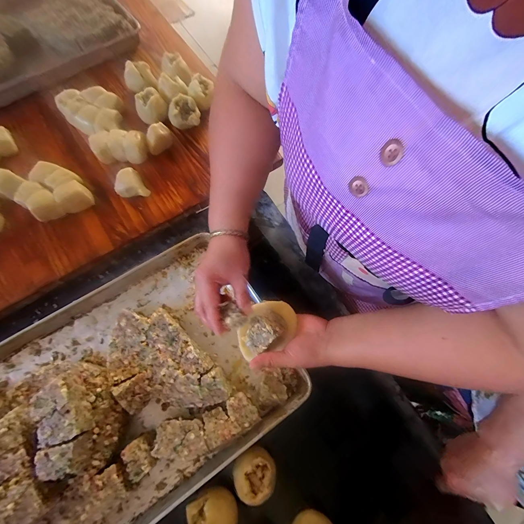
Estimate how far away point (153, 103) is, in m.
0.605
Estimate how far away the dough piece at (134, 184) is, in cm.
56.5
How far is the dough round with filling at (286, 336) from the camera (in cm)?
40.3
